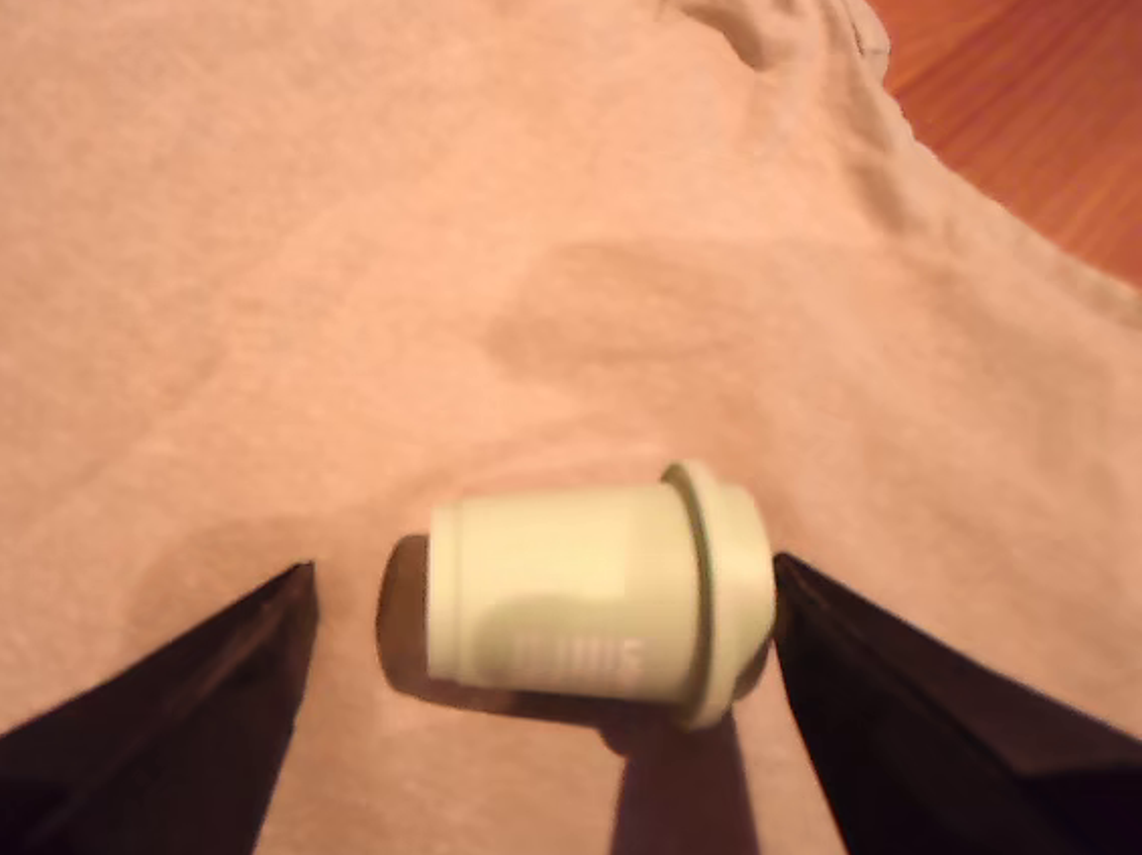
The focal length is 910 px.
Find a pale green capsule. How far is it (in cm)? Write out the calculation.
Pixel: (593, 593)
Edge pixels: (427, 594), (773, 594)
Size in the image = 773 - 427 = 346 px
Real size ≈ 4.4 cm
Depth = focal length · real size / size in the image = 910 · 4.4 / 346 = 11.6 cm
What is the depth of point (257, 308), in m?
0.150
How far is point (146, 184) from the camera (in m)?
0.156
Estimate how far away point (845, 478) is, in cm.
16.2
